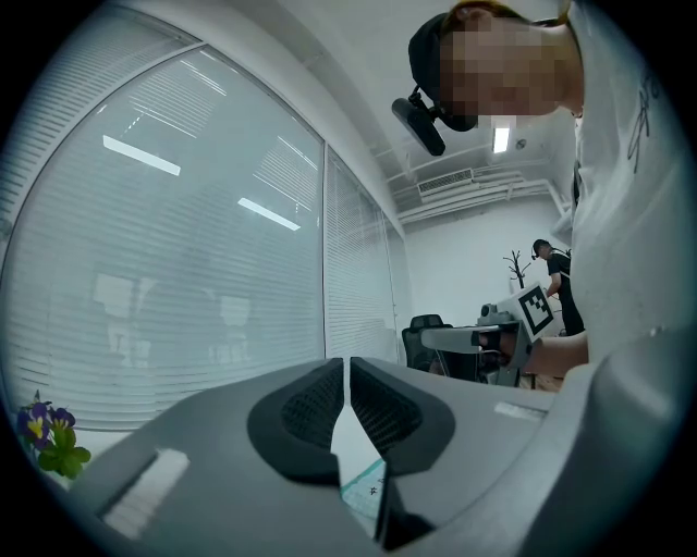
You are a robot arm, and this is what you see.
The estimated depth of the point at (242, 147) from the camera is 486 millimeters.
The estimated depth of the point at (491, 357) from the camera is 176 millimeters.
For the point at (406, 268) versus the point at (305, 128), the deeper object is the point at (406, 268).
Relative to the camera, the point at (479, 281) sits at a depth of 2222 millimeters.
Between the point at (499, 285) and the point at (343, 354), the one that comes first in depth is the point at (343, 354).
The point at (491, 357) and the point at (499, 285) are 2889 millimeters apart.
